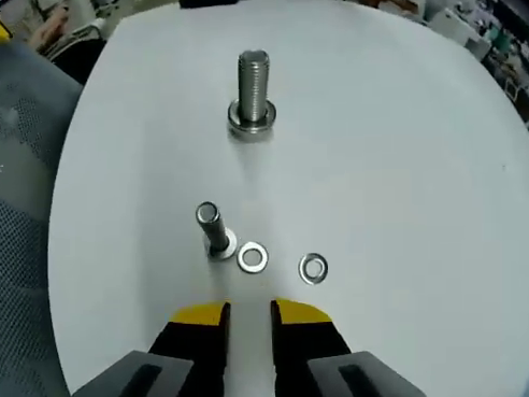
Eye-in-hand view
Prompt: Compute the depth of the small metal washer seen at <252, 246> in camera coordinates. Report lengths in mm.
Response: 142

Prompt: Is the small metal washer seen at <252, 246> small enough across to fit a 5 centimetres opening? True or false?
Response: True.

